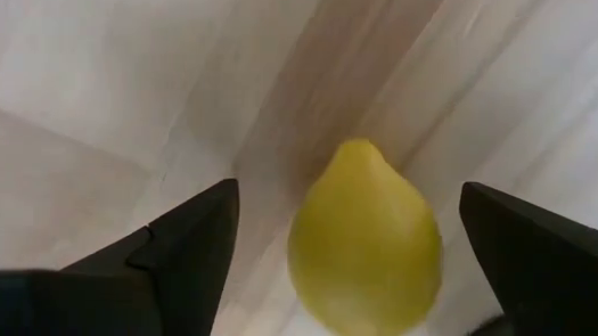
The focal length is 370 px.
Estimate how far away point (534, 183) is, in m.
0.136
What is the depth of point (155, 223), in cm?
7.5
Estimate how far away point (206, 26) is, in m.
0.098
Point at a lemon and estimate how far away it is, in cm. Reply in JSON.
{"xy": [366, 238], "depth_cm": 9.2}
